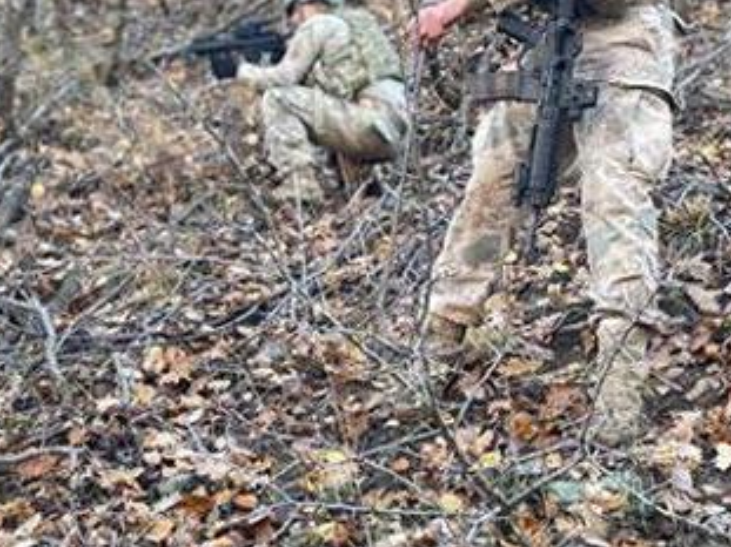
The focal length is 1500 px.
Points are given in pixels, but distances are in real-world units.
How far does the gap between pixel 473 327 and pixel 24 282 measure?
2.23m

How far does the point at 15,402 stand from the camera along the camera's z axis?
195 inches

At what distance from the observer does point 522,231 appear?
516 centimetres

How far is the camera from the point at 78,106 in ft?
28.9

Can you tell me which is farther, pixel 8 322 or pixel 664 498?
pixel 8 322

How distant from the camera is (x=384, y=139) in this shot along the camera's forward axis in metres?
7.11

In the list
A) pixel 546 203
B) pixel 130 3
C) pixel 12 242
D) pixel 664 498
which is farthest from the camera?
pixel 130 3

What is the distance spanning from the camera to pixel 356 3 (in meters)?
10.5

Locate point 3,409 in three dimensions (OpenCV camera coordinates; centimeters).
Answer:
(-117, 44, 490)

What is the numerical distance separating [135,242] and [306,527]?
278 centimetres

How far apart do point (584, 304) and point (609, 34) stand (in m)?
1.09

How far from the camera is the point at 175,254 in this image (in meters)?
5.73

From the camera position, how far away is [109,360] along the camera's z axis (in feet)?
16.8

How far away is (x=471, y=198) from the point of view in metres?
4.58

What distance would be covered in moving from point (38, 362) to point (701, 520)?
2435mm

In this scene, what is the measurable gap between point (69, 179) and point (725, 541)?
15.8ft

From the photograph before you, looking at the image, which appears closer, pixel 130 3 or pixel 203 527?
pixel 203 527

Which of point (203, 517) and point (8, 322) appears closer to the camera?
point (203, 517)

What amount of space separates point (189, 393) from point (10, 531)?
3.01 ft

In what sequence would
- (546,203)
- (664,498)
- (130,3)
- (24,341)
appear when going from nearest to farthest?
1. (664,498)
2. (546,203)
3. (24,341)
4. (130,3)

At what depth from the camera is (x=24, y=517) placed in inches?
169

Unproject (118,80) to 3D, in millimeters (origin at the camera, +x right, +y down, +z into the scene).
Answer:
(-1528, -1194, 9253)

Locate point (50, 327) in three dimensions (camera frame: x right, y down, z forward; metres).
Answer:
(-1.06, 0.18, 5.06)
